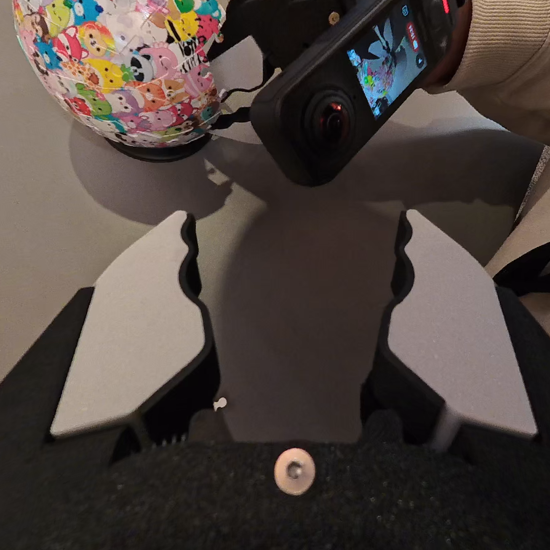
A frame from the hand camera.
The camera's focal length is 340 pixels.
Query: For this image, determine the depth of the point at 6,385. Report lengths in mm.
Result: Around 72 mm
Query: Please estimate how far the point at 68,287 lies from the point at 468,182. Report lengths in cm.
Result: Around 35.5 cm
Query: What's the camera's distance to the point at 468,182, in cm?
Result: Around 31.9 cm
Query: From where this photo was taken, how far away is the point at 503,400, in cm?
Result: Around 6.2 cm
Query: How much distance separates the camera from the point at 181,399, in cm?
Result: Around 7.2 cm
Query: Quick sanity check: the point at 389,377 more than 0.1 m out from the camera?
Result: No
